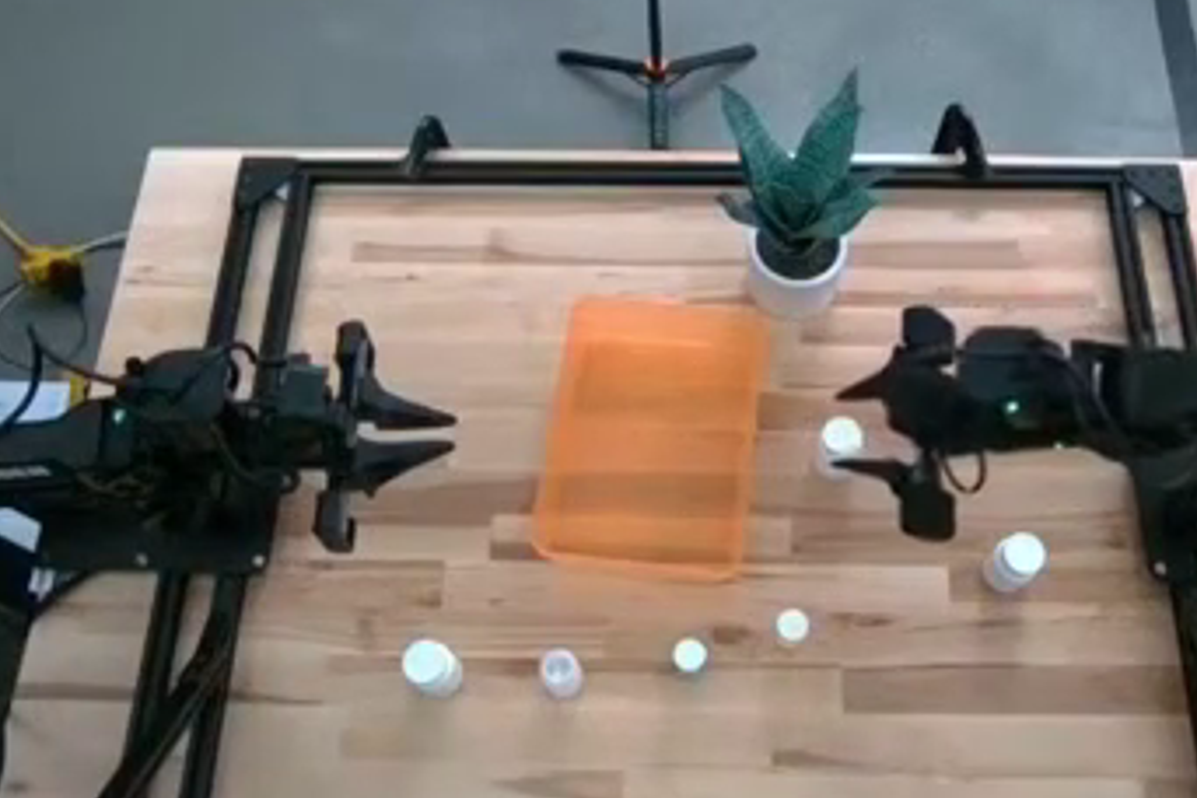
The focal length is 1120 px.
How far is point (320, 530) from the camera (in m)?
0.822
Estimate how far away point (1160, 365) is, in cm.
80.4
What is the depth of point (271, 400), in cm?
86.8
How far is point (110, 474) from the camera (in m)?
0.851
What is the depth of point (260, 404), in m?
0.874
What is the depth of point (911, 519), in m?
0.870
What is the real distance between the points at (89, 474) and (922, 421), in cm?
63.3
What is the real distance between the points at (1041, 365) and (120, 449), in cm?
68.4
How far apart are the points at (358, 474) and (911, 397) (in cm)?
42.3
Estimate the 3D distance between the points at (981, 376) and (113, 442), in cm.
65.2
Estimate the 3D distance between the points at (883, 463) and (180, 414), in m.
0.534
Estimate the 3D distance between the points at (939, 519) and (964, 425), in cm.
7.9
